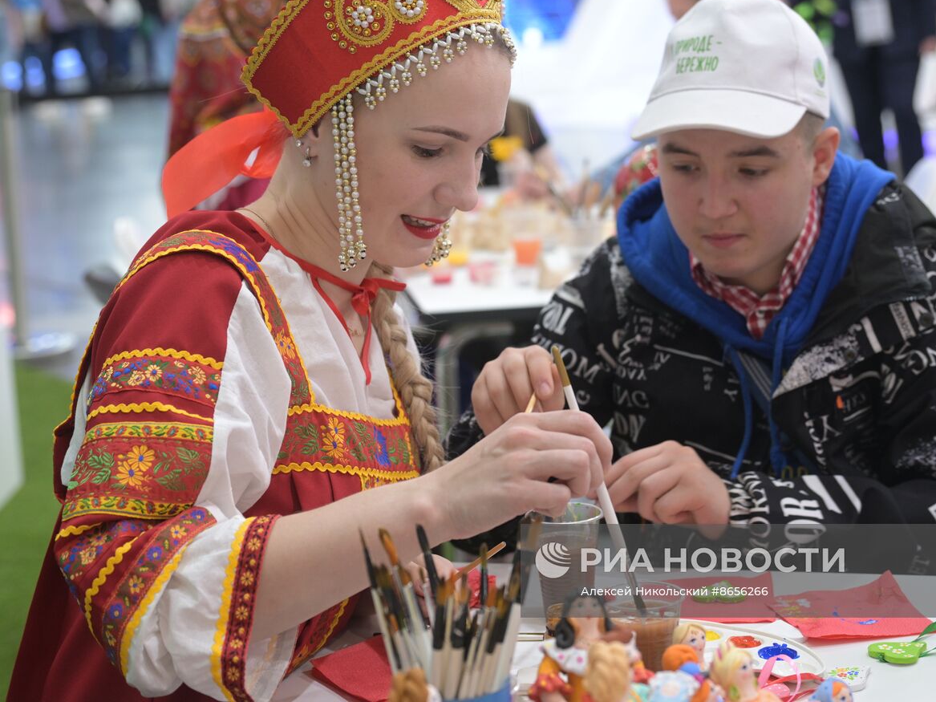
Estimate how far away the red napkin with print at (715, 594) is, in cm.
141.6
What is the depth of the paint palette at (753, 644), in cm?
132.2
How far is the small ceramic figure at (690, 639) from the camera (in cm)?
122.4
